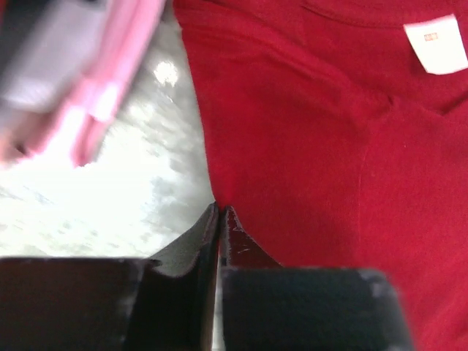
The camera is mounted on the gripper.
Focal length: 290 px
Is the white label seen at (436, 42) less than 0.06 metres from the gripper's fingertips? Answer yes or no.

no

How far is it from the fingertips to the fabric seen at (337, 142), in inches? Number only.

2.9

